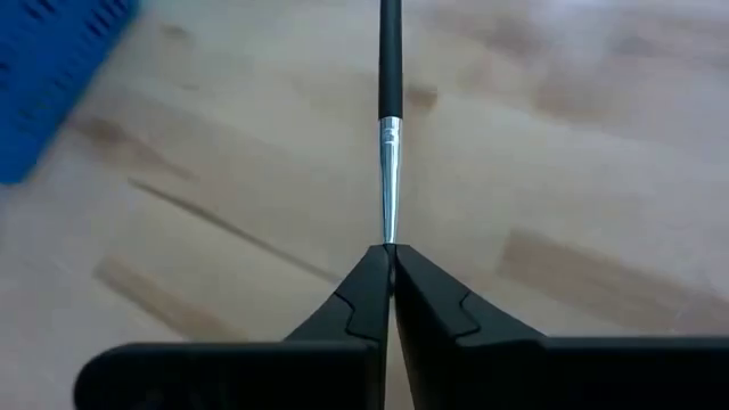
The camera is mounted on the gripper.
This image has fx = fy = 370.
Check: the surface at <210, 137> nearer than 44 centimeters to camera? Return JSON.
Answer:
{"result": true}
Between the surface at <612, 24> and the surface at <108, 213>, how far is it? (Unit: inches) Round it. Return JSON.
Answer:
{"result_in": 9}
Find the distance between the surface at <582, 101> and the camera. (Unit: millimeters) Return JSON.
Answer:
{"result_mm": 136}
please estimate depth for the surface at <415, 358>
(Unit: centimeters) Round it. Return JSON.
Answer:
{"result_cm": 9}
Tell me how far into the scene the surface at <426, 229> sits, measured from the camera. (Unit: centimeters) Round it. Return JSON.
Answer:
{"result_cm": 14}
